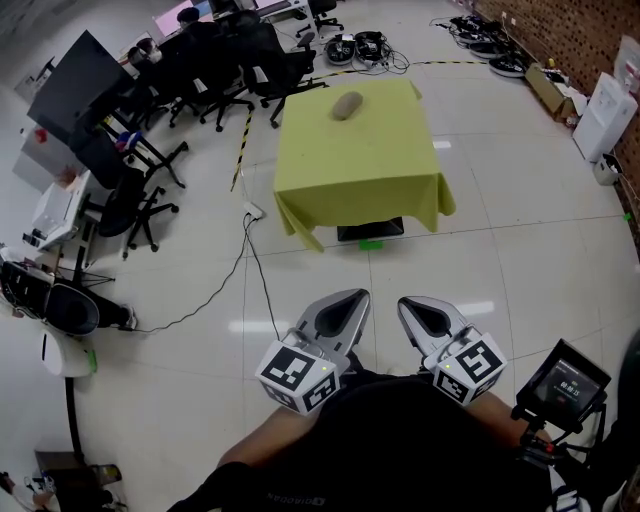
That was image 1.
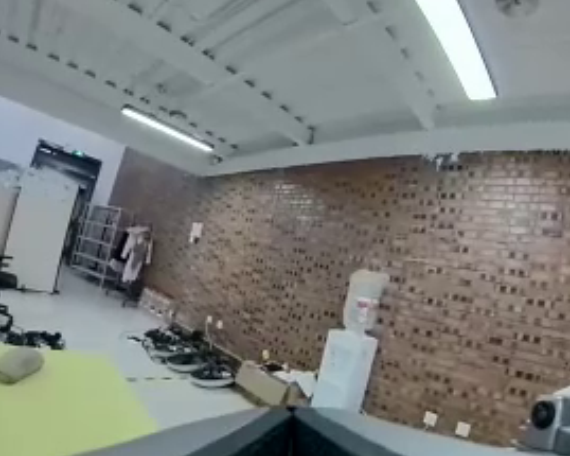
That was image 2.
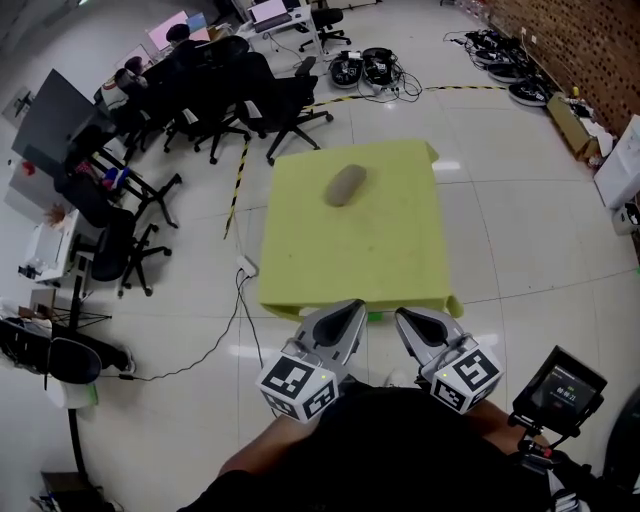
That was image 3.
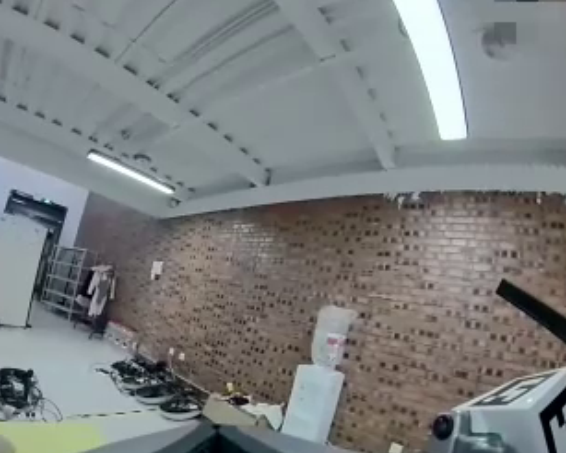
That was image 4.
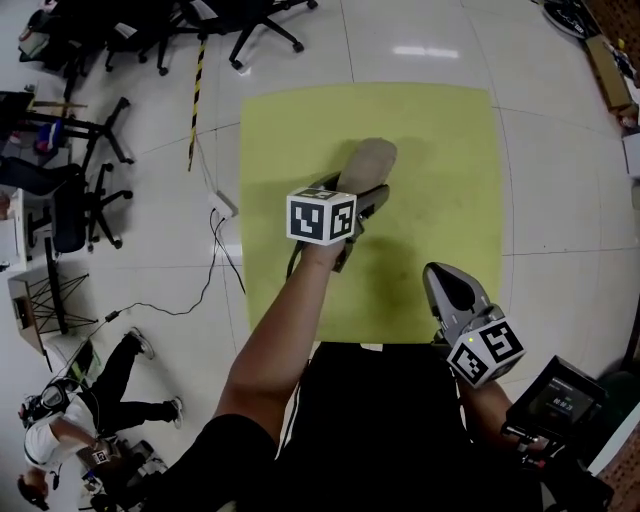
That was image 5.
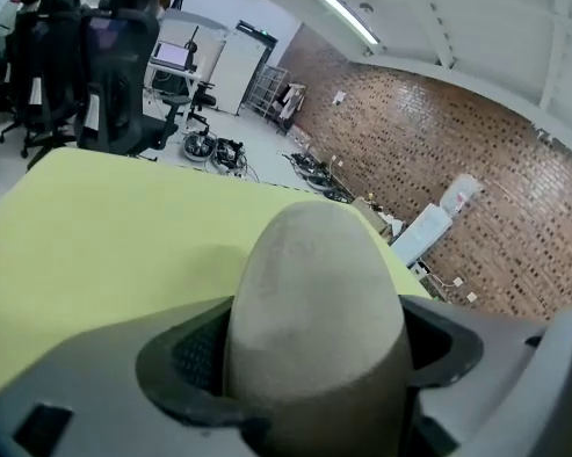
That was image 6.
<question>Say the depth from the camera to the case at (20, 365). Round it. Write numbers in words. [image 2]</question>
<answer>two feet</answer>
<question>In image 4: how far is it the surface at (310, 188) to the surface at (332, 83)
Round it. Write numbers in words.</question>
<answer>four feet</answer>
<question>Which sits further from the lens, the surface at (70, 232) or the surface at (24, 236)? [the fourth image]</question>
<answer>the surface at (70, 232)</answer>
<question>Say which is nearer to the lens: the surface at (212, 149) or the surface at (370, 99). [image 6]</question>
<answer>the surface at (212, 149)</answer>
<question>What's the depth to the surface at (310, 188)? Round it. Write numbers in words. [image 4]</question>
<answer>ten feet</answer>
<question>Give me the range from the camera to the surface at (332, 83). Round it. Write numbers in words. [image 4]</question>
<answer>seven feet</answer>
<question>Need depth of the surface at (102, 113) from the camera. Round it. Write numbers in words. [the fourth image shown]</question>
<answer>nine feet</answer>
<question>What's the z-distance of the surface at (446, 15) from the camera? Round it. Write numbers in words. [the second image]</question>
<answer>four feet</answer>
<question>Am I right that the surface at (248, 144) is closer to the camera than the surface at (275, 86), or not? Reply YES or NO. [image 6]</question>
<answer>YES</answer>
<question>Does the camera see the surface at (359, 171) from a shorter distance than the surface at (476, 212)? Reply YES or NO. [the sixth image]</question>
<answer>NO</answer>
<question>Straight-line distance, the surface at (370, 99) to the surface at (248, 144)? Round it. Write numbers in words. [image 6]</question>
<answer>eight feet</answer>
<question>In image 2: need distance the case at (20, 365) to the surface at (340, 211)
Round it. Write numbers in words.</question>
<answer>nine feet</answer>
